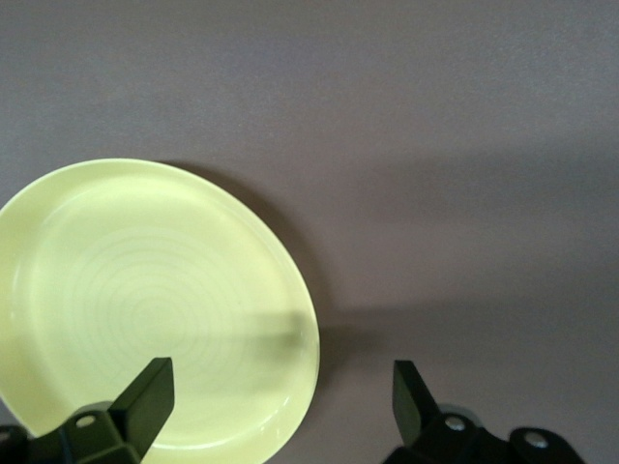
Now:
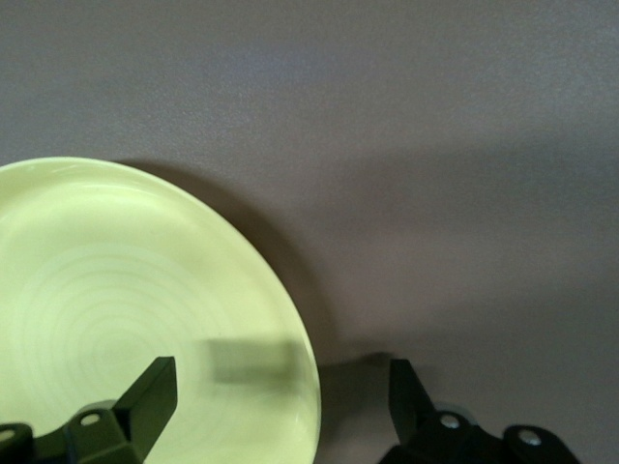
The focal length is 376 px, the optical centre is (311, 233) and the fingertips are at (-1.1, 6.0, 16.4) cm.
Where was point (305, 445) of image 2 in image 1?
[303, 396]
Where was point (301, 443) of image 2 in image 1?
[300, 394]
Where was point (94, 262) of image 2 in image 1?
[137, 242]
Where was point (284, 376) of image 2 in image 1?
[290, 340]
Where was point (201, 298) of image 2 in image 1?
[225, 273]
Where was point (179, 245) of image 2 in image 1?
[209, 229]
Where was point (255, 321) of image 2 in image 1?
[269, 294]
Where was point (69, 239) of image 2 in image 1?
[116, 222]
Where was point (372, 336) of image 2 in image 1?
[368, 308]
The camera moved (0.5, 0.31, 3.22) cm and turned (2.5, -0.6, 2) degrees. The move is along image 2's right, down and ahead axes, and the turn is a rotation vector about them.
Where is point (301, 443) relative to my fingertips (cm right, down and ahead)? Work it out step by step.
Match in image 1: (300, 394)
Lens distortion: small
Corrected for the turn = (300, 394) rotated by (-2.5, 0.6, -2) degrees = (310, 414)
Parallax in y = 414 - 443 = -29 px
Pixels from centre = 414 - 233 = 181 px
Depth = (focal length × move down - pixels from centre × move ahead) / parallax = (376 × 0.31 - 181 × 3.22) / (-29) = (116.56 - 582.82) / (-29) = -466.26 / (-29) = 16.1 cm
Right of the camera = (x - centre x) × depth / focal length = (301 - 311) × 16.1 / 376 = -0.4 cm
Down from the camera = (y - centre y) × depth / focal length = (443 - 233) × 16.1 / 376 = 9.0 cm
Offset = (right, down, depth) - fingertips = (-0.4, 9.0, 16.1) - (-1.1, 6.0, 16.4) = (0.7, 3.0, -0.3) cm
Between the fingers? no
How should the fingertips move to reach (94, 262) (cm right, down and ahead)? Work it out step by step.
Match in image 1: (137, 242)
Lens distortion: small
Corrected for the turn = (137, 242) rotated by (-2.5, 0.6, -2) degrees = (142, 264)
Parallax in x = 142 - 94 = 48 px
Pixels from centre = 142 - 311 = -169 px
Depth = (focal length × move right - pixels from centre × move ahead) / parallax = (376 × 0.5 - (-169) × 3.22) / 48 = (188 - (-544.18)) / 48 = 732.18 / 48 = 15.3 cm
Right of the camera = (x - centre x) × depth / focal length = (94 - 311) × 15.3 / 376 = -8.8 cm
Down from the camera = (y - centre y) × depth / focal length = (262 - 233) × 15.3 / 376 = 1.2 cm
Offset = (right, down, depth) - fingertips = (-8.8, 1.2, 15.3) - (-1.1, 6.0, 16.4) = (-7.7, -4.8, -1.1) cm
Between the fingers? no
